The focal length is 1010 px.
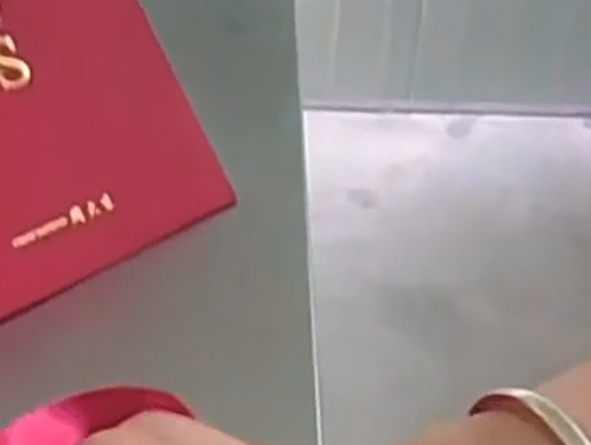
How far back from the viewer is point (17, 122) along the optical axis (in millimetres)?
366

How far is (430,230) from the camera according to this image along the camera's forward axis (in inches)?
71.25

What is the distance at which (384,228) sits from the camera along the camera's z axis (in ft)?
5.88

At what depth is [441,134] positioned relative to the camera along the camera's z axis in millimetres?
1988

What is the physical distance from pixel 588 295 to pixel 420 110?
20.75 inches

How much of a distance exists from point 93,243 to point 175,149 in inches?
2.06

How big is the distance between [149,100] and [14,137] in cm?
5.7

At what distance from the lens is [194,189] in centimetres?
39.9

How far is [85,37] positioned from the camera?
38.4 cm

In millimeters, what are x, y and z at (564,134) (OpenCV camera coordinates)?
(531, -174, 2019)

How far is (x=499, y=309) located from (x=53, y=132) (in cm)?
139.0

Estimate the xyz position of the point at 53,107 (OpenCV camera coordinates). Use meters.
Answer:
(-0.089, -0.043, 0.374)

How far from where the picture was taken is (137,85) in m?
0.39

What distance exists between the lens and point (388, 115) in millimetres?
2038

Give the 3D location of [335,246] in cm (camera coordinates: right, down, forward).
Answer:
(6.9, 4.2, 173.2)

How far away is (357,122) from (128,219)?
1.66 metres

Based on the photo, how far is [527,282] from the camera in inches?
70.45
